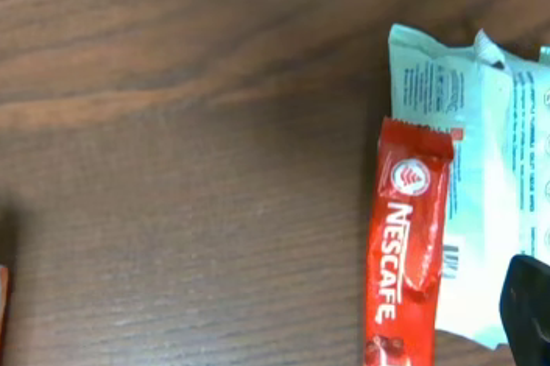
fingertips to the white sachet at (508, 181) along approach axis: 10.6 cm
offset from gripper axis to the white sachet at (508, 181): Right: 11.0 cm, down: 3.6 cm
